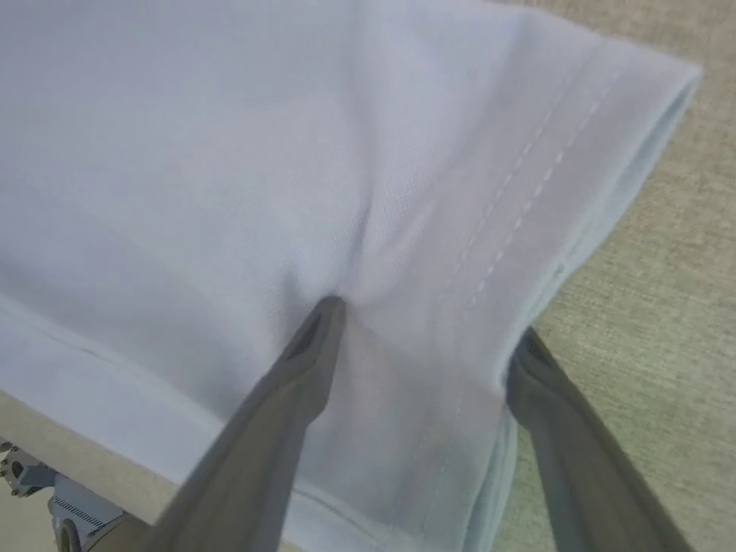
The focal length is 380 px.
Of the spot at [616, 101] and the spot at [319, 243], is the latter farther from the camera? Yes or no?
yes

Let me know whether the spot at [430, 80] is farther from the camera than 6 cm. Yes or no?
yes

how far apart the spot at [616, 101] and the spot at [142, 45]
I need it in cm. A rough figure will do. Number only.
13

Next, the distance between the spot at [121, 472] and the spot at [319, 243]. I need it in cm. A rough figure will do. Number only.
15

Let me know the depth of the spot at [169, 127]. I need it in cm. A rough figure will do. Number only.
12

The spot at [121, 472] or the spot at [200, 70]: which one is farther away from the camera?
spot at [121, 472]

